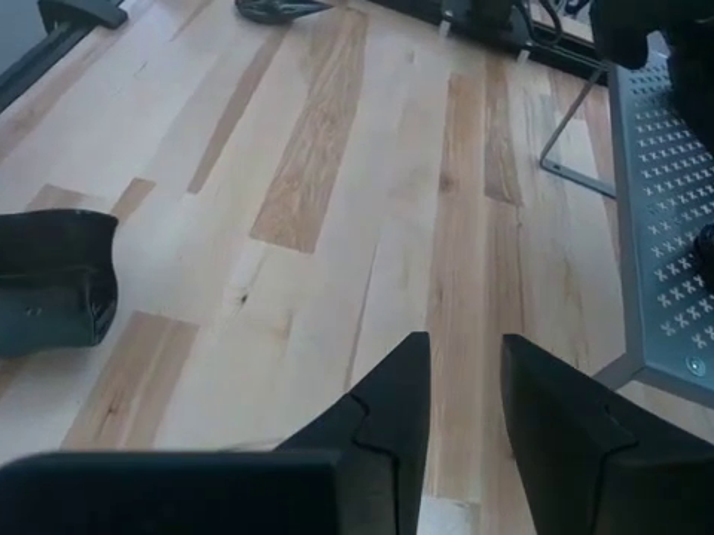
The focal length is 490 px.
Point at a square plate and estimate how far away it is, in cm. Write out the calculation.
Position in the image: (33, 283)
Endpoints: (31, 211), (31, 352)
Apparent span = 352 − 211 = 141 px
Real span ≈ 7.7 cm
Distance = focal length × real span ÷ apparent span = 490 × 7.7 ÷ 141 = 26.8 cm
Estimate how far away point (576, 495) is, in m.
0.067
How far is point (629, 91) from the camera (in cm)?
34.4
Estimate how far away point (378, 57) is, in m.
0.532
